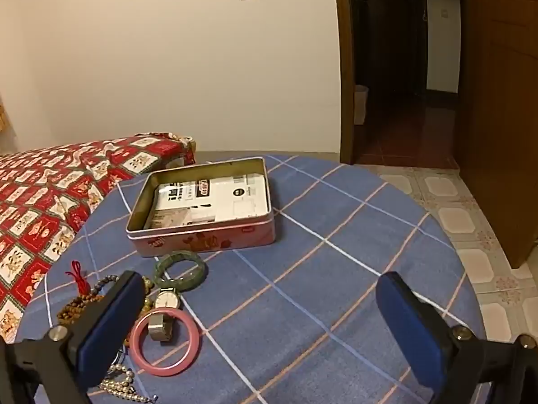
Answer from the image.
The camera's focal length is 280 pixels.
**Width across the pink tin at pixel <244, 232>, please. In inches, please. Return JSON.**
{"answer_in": 8.5}

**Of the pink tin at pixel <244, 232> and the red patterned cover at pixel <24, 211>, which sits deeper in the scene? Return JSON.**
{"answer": "red patterned cover"}

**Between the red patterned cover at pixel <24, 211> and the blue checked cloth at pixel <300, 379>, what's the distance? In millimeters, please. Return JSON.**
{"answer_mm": 695}

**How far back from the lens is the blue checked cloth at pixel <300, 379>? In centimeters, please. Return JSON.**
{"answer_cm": 20.7}

